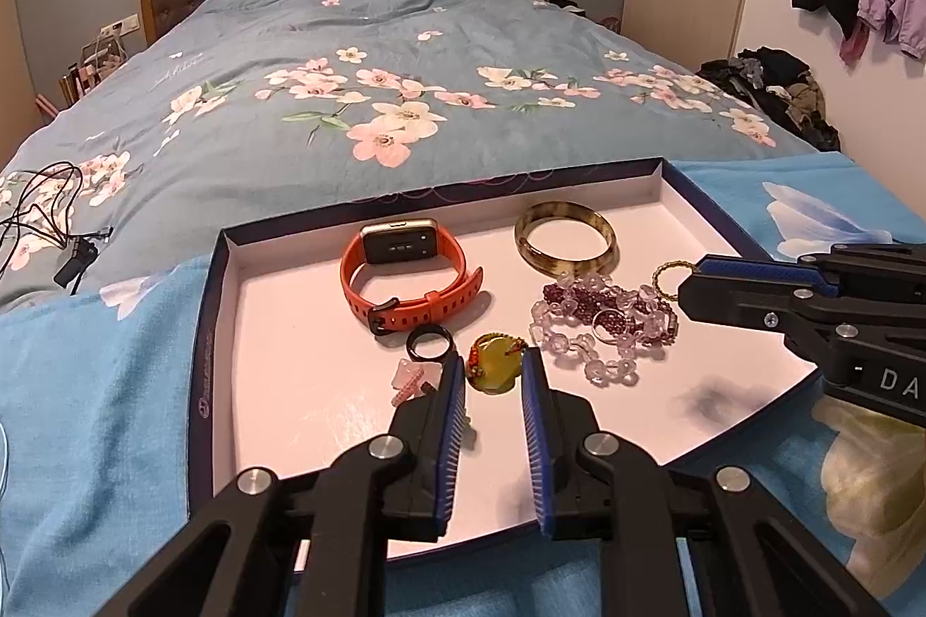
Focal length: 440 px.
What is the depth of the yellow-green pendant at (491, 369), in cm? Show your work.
True span ~ 1.8 cm
Edges: (486, 393), (501, 333)
Span in pixels = sqrt((501 - 486)**2 + (393 - 333)**2) = 62 px
Distance from the camera = focal length * true span / span in pixels = 440 * 1.8 / 62 = 12.8 cm
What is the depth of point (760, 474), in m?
0.150
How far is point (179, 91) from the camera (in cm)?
64.6
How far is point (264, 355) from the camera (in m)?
0.192
